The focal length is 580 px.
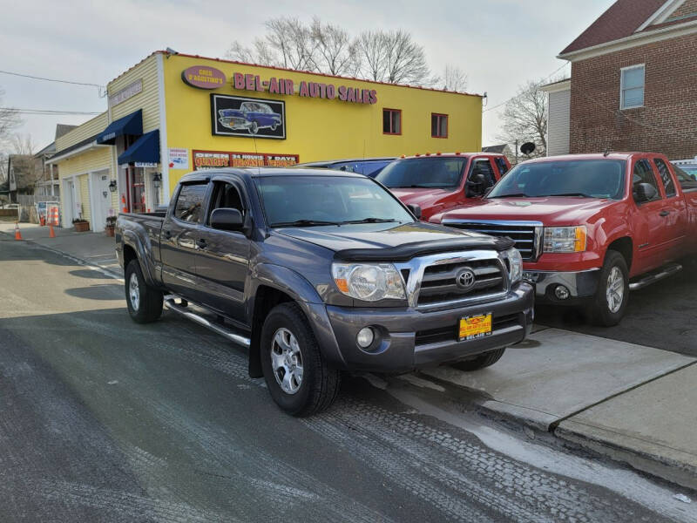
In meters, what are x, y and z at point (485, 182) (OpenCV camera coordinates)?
(2.20, -1.26, 9.34)

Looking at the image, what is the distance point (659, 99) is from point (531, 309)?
1748 cm

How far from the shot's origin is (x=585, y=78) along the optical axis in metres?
20.8

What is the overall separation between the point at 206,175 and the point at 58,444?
2.83 m

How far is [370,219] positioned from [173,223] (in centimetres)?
224

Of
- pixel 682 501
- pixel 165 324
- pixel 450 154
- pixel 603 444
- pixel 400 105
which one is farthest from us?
pixel 400 105

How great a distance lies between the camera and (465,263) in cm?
403

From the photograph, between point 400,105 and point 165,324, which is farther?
point 400,105

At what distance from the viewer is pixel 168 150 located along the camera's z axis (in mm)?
18188

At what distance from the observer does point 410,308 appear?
12.3ft

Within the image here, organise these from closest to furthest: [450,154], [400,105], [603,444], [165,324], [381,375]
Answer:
[603,444] → [381,375] → [165,324] → [450,154] → [400,105]

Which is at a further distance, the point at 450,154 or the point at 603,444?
the point at 450,154

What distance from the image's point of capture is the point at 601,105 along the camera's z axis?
20375 millimetres

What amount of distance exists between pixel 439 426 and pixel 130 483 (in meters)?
2.01

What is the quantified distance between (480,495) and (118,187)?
21.7m

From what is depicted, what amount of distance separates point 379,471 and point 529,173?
17.2ft

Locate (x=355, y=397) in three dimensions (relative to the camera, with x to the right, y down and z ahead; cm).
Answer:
(6, 107, 458)

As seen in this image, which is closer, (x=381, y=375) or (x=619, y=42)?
(x=381, y=375)

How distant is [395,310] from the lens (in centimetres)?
372

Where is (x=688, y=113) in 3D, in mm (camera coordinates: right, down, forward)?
(10479, -4549, 17953)

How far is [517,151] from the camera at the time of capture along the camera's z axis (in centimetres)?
5788

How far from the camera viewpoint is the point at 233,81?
1914cm

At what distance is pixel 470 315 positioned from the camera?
155 inches
